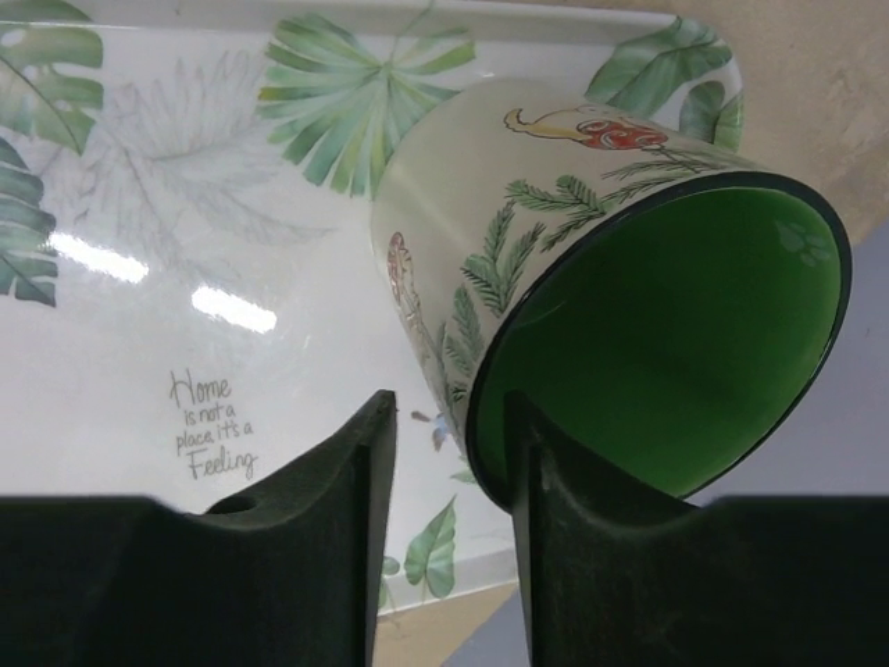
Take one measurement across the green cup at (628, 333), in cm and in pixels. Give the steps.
Physical size ≈ 14.1 cm
Endpoints: (373, 237), (799, 398)
Size in pixels = √((799 - 373)² + (398 - 237)²) = 455 px
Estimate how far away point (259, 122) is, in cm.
17.3
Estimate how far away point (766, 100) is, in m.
0.227
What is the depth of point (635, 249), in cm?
19.3
